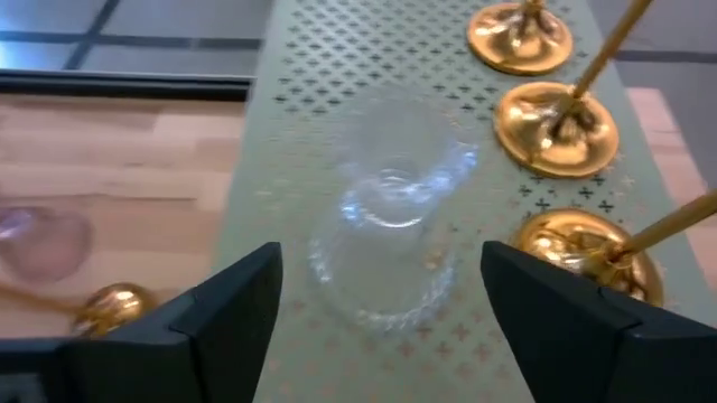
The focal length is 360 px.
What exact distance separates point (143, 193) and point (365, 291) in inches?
11.58

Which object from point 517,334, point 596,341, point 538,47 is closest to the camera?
point 596,341

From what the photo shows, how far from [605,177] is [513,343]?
5.92 inches

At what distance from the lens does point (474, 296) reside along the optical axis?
16.5cm

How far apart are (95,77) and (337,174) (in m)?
0.386

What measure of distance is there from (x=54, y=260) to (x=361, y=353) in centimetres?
31.3

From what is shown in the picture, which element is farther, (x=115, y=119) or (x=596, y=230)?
(x=115, y=119)

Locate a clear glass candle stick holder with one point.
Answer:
(392,246)

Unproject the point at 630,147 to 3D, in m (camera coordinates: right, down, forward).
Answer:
(0.156, -0.030, 0.206)

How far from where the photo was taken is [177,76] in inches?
16.46

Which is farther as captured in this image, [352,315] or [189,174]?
[189,174]

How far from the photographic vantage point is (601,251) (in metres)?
0.152

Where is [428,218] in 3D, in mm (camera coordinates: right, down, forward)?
(36, 10, 184)

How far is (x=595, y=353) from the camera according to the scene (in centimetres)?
6.5

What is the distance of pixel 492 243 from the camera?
10.4 cm

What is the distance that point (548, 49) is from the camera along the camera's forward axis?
23.3 centimetres

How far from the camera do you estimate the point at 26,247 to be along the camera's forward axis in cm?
30.3

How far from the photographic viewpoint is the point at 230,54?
5.517 ft
